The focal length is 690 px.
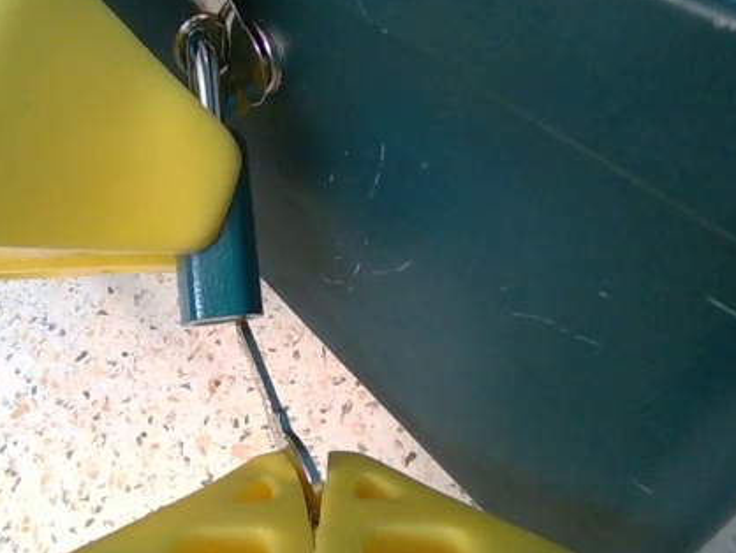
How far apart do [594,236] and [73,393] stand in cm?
17.3

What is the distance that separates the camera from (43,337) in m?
0.209

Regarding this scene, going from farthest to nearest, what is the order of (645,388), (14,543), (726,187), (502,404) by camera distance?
(14,543), (502,404), (645,388), (726,187)

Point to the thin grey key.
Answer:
(268, 381)

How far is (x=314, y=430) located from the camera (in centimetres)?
17.6

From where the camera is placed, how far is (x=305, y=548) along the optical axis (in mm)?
69

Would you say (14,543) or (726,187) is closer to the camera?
(726,187)

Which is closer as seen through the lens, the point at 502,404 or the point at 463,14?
the point at 463,14

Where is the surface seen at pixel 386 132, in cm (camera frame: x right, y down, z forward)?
(0.2, -1.8, 8.4)

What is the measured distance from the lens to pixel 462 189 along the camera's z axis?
3.13 inches

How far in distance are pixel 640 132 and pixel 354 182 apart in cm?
4.5

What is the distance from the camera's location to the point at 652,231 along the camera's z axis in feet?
0.212

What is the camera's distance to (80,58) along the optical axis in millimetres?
65

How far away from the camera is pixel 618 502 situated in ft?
0.291

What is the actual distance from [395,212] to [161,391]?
12.4cm

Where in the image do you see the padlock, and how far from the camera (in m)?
(217, 277), 0.086 m

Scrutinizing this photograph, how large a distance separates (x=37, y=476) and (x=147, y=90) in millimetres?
157

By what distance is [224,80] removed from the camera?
0.094 metres

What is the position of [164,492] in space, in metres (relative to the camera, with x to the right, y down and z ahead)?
(-0.053, 0.056, 0.179)
